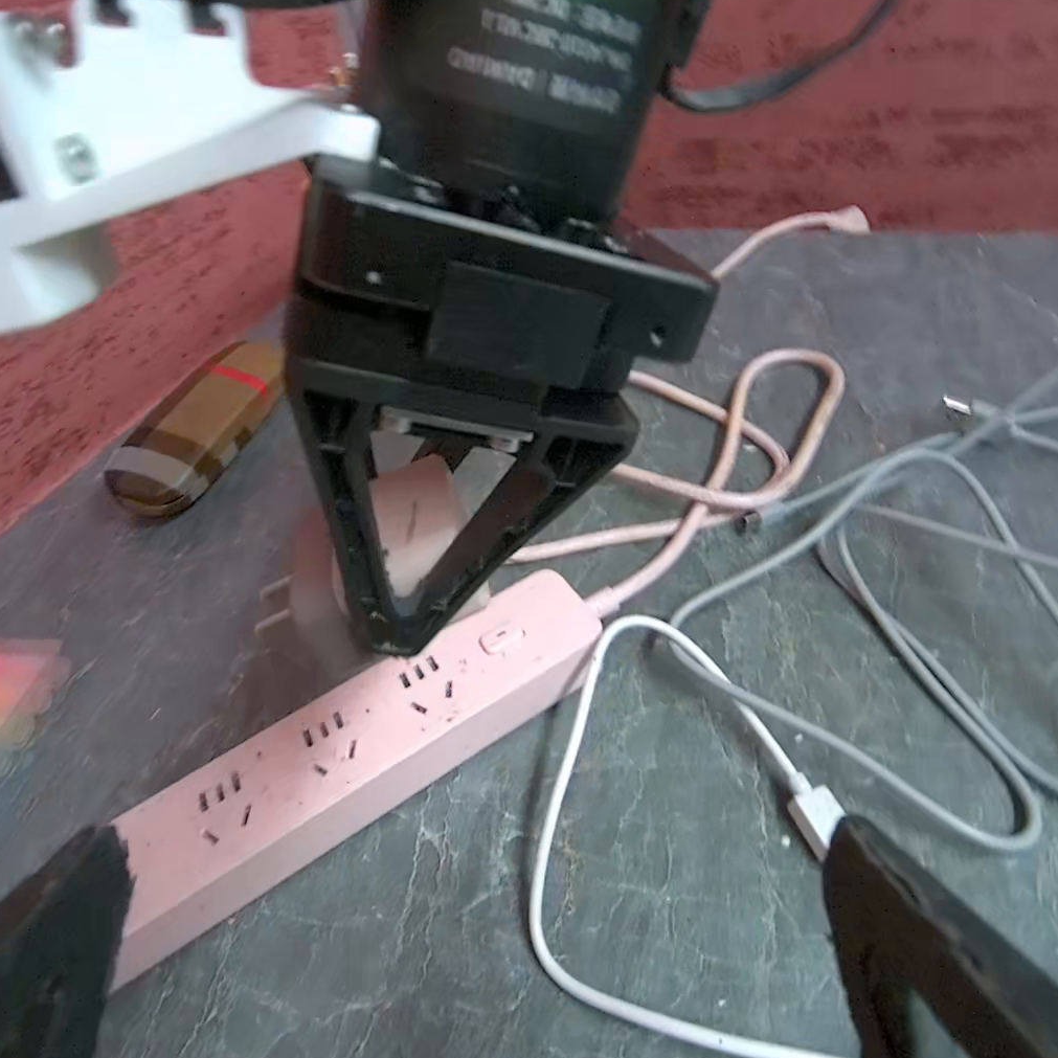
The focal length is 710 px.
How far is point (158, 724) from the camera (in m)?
0.328
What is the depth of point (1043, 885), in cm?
22.0
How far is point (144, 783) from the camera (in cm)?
30.7
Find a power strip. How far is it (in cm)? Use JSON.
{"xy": [308, 783], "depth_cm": 26.0}
